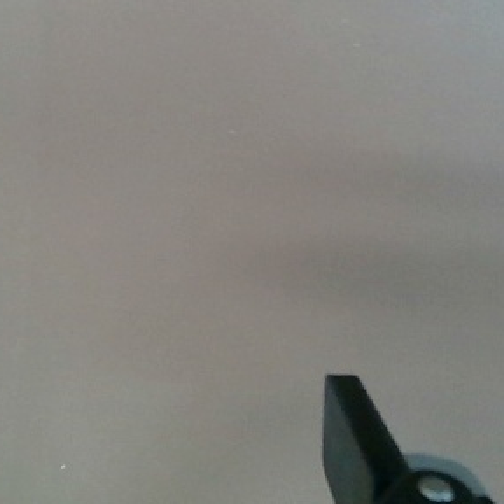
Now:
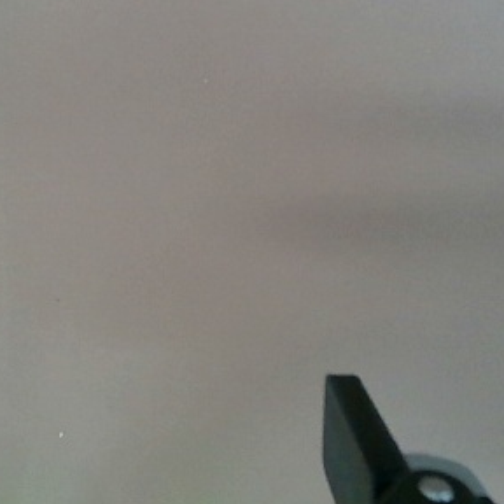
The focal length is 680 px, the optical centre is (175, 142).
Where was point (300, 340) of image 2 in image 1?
[302, 386]
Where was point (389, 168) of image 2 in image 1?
[398, 226]
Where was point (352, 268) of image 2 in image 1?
[357, 319]
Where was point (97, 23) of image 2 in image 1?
[134, 71]
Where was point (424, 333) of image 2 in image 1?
[421, 386]
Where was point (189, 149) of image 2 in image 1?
[211, 195]
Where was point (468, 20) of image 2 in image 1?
[479, 92]
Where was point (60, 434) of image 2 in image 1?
[62, 466]
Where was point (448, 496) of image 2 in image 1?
on the gripper
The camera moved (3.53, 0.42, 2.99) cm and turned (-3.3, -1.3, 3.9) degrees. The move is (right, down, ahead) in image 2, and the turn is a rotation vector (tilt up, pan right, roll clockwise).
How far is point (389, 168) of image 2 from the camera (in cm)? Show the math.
Match in image 1: (398, 226)
Lens distortion: small
Corrected for the turn = (398, 226) rotated by (3.3, 1.3, -3.9) degrees = (418, 171)
Shift in x = 418 - 389 = 29 px
Pixels from centre = 418 - 175 = 243 px
Depth = (focal length * move right - pixels from centre * move ahead) / shift = (680 * 3.53 - 243 * 2.99) / 29 = (2400.4 - 726.57) / 29 = 1673.83 / 29 = 57.7 cm
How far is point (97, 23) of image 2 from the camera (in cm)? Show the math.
Match in image 1: (134, 71)
Lens distortion: small
Corrected for the turn = (134, 71) rotated by (3.3, 1.3, -3.9) degrees = (143, 34)
Shift in x = 143 - 97 = 46 px
Pixels from centre = 143 - 175 = -32 px
Depth = (focal length * move right - pixels from centre * move ahead) / shift = (680 * 3.53 - (-32) * 2.99) / 46 = (2400.4 - (-95.68)) / 46 = 2496.08 / 46 = 54.3 cm
